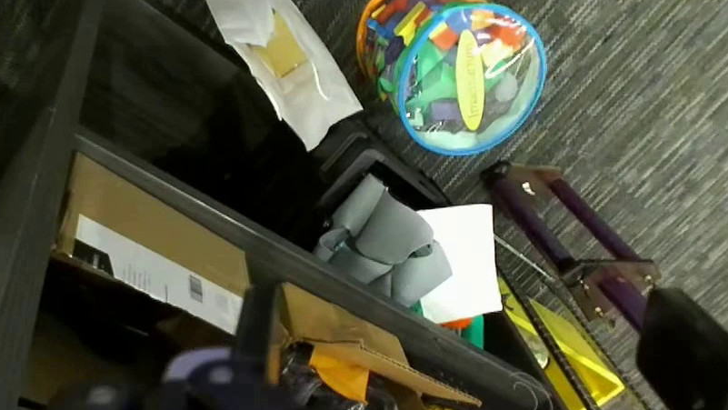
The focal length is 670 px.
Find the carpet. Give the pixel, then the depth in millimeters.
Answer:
(713, 101), 1937 millimeters

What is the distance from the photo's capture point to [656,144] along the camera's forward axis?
6.474ft

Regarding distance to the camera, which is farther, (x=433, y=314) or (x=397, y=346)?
(x=433, y=314)

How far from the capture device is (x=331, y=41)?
149.4 cm

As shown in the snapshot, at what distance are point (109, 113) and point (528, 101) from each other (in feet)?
2.770

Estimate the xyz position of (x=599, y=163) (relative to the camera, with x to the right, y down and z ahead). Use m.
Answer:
(0.676, -0.118, 1.955)

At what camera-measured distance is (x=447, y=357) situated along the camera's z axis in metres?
1.000

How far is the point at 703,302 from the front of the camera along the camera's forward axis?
2.542m

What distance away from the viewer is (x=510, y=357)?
1251mm

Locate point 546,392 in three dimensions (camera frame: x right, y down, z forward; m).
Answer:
(0.308, 0.316, 1.119)

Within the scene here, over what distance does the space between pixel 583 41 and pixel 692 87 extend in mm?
409

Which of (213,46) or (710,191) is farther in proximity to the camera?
(710,191)

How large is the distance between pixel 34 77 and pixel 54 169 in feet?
2.021

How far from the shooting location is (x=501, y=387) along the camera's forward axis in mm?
1027

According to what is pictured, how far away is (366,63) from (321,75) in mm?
211

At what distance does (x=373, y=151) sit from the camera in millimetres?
1131

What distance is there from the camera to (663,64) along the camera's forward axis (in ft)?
5.960

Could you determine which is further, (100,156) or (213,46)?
(213,46)
